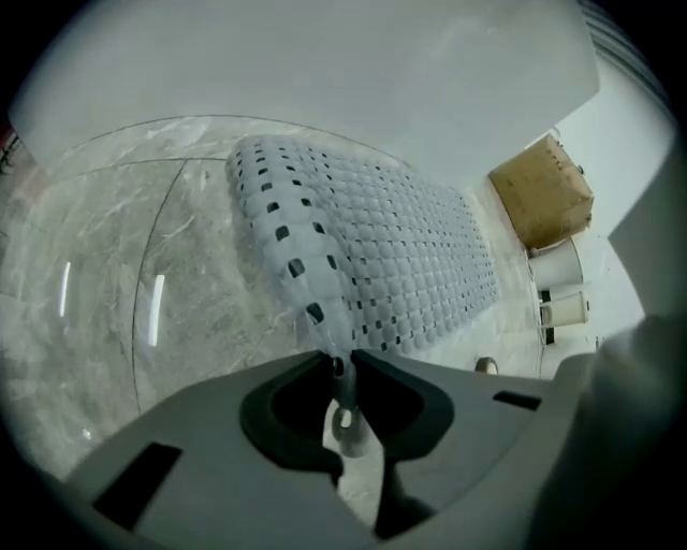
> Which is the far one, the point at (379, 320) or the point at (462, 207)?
It would be the point at (462, 207).
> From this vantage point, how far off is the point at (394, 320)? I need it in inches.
Maybe 7.6 inches.
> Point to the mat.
(408, 248)
